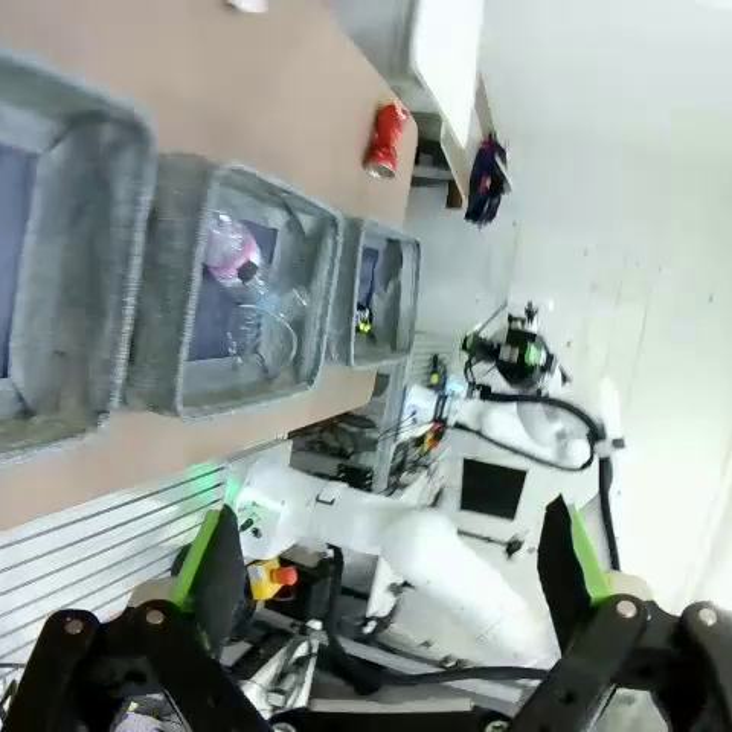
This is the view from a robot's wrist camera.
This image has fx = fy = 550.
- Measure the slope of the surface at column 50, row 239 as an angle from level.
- roughly 22°
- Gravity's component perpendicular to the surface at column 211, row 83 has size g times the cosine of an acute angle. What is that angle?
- roughly 0°
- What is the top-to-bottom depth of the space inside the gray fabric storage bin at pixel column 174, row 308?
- roughly 3.1 in
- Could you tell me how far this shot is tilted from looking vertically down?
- roughly 72°
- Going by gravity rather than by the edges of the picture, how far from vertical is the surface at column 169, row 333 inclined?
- roughly 1°
